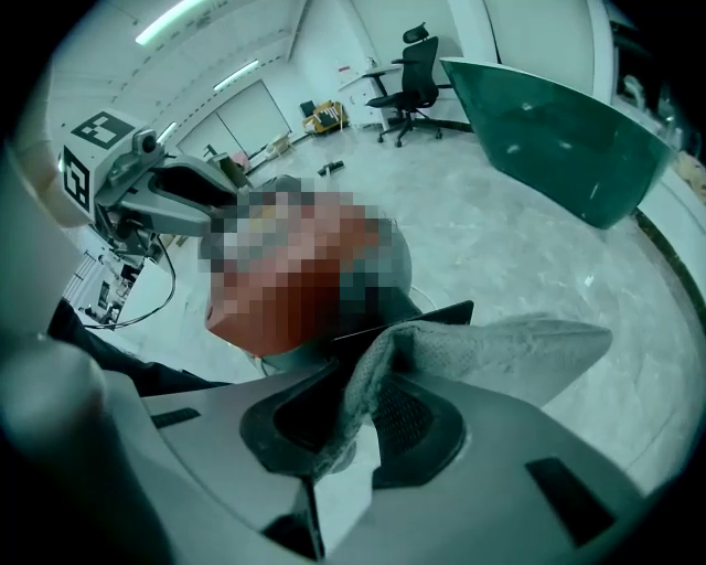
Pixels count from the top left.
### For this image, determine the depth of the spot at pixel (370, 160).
Estimated at 50 in.

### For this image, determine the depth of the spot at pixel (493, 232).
Estimated at 21 in.

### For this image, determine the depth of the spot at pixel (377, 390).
Estimated at 3 in.

